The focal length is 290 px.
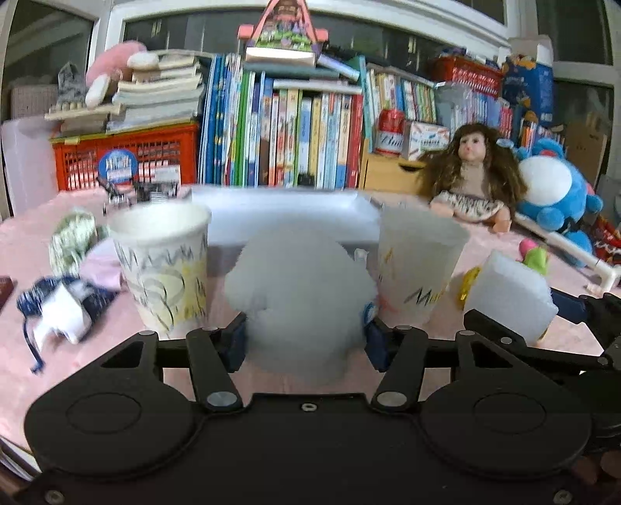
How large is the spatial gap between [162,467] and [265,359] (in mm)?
92

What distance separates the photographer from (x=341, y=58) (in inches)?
23.90

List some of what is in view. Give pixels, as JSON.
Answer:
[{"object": "fluffy white ball", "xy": [299, 296]}, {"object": "pink desk", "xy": [97, 349]}]

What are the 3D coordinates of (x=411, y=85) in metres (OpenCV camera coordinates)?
(0.264, -0.413, 0.635)

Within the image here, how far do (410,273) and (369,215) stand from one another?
0.893ft

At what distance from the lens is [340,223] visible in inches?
17.00

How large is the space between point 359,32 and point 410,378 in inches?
37.43

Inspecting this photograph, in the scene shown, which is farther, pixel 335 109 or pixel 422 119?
pixel 422 119

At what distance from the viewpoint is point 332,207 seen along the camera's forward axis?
50.0cm

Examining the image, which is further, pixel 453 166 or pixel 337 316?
pixel 453 166

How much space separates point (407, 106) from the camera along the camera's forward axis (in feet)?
2.16

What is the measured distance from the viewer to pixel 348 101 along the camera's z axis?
604 mm

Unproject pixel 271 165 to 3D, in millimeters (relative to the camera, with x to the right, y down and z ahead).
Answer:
(-85, -181, 637)

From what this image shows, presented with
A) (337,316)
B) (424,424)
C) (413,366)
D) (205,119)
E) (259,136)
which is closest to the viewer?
(424,424)

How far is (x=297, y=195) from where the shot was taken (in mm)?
490

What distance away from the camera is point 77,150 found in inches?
18.73

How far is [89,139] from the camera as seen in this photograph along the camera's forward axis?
0.46m

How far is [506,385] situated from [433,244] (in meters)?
0.14
